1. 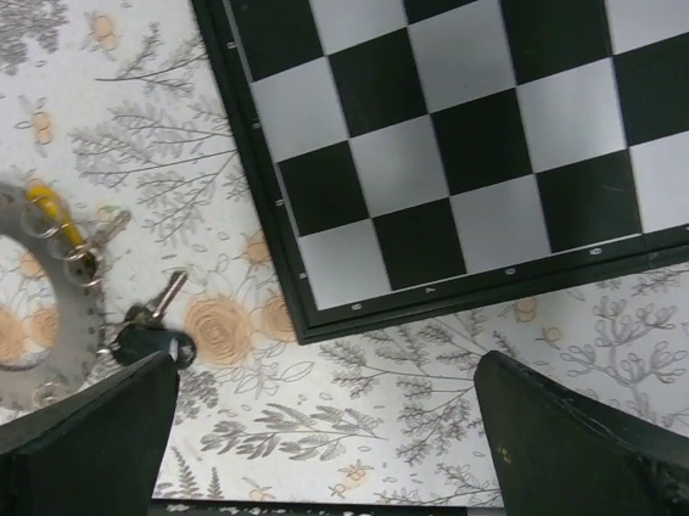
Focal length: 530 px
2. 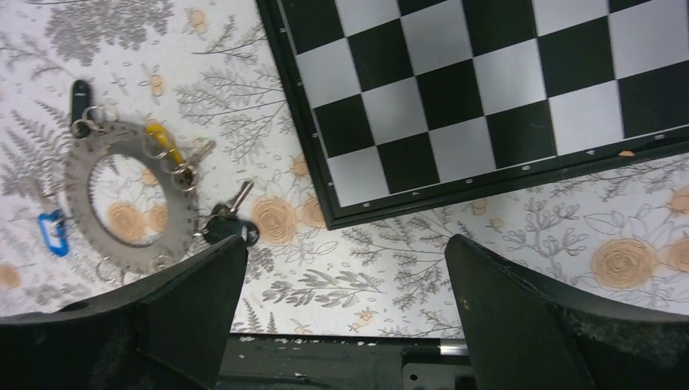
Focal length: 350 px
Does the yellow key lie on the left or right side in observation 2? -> left
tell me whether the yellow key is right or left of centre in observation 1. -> left
